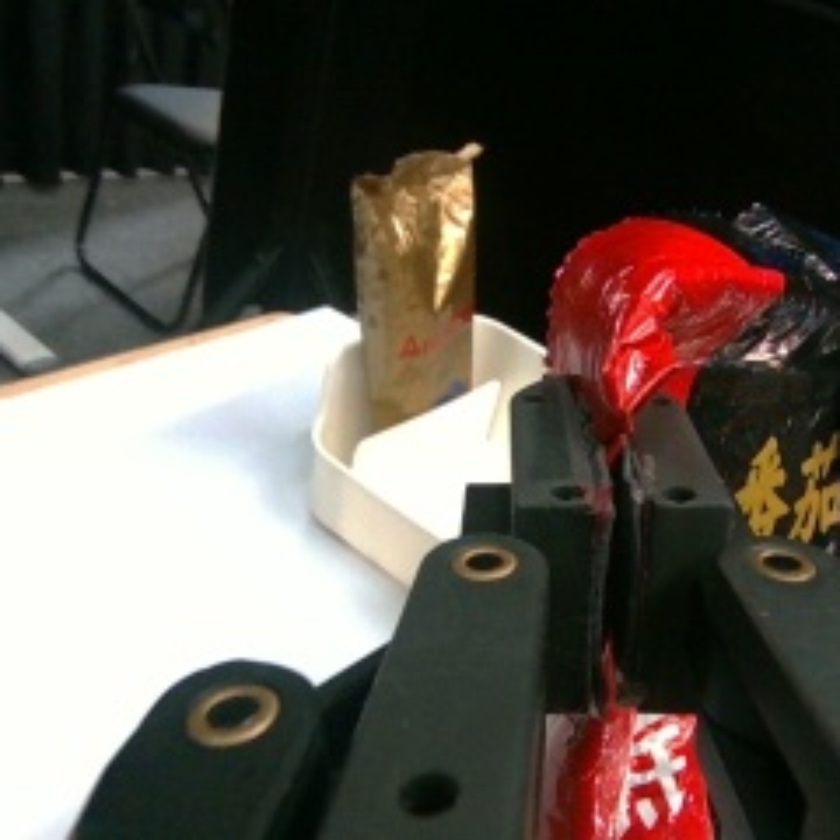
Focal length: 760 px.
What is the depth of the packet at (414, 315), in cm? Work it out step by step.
Actual size ≈ 13.1 cm
Opposite edges: (414, 155), (414, 414)
Size in pixels = 414 - 155 = 259 px
Distance = focal length × actual size / size in pixels = 760 × 13.1 / 259 = 38.4 cm
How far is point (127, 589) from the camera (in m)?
0.332
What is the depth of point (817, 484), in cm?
16.3
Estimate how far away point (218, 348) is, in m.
0.519
